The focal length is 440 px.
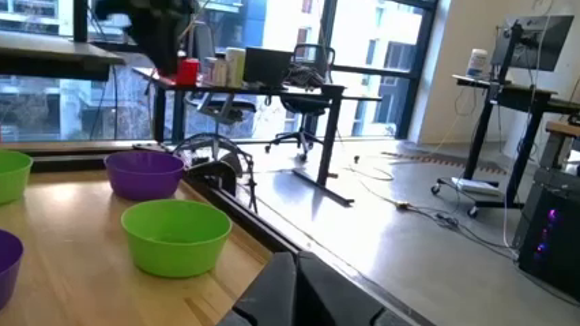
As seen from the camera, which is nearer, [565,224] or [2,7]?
[565,224]

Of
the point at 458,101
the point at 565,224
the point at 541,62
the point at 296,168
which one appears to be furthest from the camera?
the point at 458,101

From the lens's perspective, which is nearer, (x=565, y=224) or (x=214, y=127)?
(x=565, y=224)

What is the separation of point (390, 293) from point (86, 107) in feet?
8.528

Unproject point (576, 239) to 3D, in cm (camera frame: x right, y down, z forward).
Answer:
(157.7, 42.6, 252.1)

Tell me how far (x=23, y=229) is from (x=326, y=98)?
281.6 cm

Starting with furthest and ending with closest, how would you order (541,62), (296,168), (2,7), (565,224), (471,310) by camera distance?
(296,168), (541,62), (2,7), (565,224), (471,310)

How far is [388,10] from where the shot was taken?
5.011m

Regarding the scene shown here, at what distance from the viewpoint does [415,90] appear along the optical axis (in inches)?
218.10

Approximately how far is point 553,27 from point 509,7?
2222 millimetres

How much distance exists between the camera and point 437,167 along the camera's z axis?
15.853ft

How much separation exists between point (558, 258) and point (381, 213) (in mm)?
1127

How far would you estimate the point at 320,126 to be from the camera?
4.576m

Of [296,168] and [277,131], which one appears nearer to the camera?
[296,168]

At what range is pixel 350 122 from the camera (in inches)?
204.64

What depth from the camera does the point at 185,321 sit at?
375mm

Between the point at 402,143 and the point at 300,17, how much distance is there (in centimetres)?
210.5

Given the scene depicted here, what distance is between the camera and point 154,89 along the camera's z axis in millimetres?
2613

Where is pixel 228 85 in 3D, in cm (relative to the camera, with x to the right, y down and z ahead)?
(-36.5, -44.8, 258.2)

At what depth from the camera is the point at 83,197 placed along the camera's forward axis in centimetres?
60.3

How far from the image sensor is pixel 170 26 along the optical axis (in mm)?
565

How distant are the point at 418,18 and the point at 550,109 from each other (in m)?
2.434

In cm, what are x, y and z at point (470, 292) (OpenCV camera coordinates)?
(94.1, 68.1, 233.8)
